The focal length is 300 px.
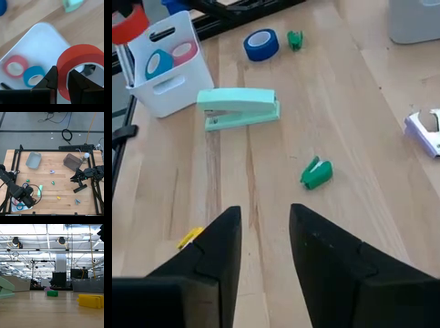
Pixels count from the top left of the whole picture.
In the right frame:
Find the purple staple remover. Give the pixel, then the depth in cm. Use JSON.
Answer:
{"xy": [432, 130], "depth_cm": 34.8}

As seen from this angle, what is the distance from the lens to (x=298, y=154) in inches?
15.38

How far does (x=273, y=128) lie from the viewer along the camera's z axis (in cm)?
43.0

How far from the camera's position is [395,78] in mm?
426

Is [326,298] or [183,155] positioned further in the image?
[183,155]

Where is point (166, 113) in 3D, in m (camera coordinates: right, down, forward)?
(-0.193, -0.089, 0.497)

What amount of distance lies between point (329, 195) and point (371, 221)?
0.174ft

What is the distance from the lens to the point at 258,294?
0.984 ft

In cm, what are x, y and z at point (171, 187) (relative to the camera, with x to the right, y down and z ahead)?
(-15.2, 3.4, 41.3)

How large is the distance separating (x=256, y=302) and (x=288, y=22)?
508 mm

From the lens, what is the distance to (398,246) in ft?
0.976

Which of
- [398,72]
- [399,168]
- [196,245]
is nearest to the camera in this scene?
[196,245]

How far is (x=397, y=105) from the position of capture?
1.304 feet

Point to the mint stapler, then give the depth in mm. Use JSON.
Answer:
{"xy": [239, 108], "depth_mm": 418}

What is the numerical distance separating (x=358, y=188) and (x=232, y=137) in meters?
0.196

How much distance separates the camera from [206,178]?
1.334 ft

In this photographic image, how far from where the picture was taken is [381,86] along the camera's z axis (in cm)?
42.3

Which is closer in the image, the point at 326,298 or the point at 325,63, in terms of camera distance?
the point at 326,298

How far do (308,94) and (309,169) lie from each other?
147 millimetres
